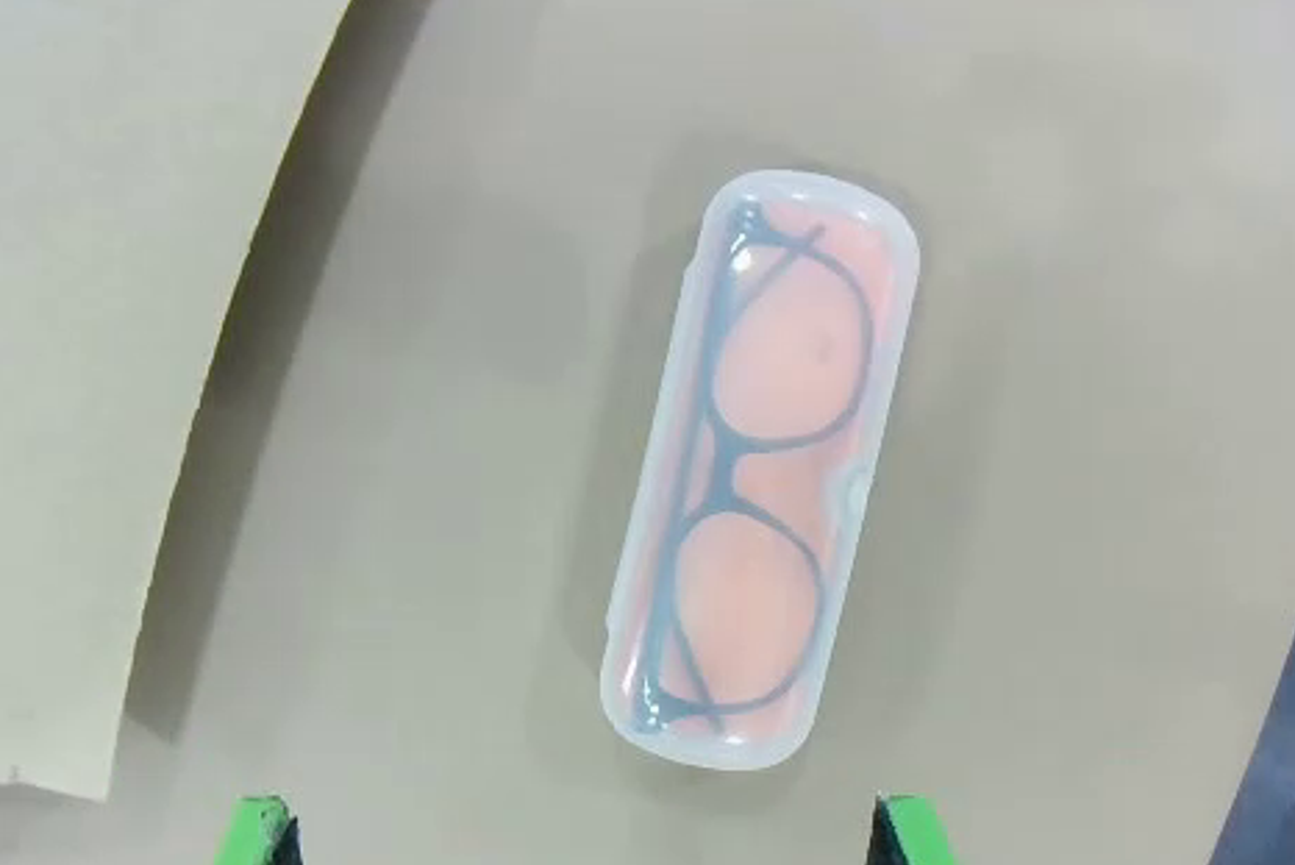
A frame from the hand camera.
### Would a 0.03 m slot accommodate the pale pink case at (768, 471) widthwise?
no

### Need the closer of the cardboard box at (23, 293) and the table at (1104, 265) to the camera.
the cardboard box

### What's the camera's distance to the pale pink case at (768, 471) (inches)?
around 11.2 in

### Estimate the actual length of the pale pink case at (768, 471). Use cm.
around 17.5 cm

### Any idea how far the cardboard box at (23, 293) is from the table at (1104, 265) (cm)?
around 30.7 cm

